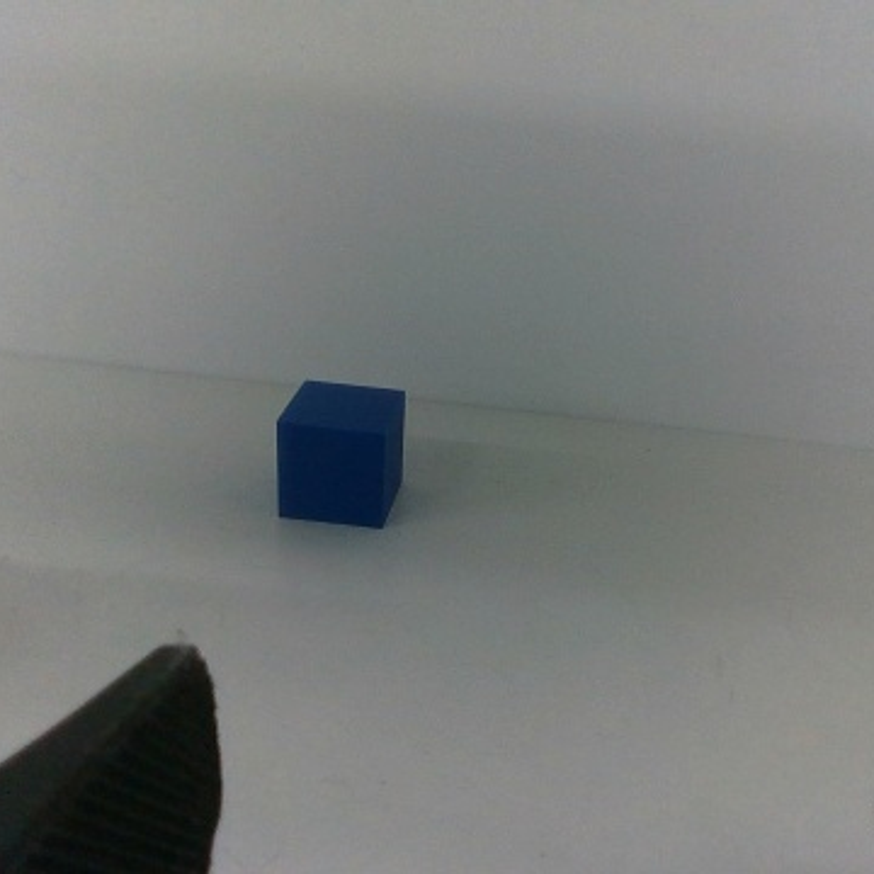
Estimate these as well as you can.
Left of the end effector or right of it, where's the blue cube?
left
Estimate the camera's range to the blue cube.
0.502 m
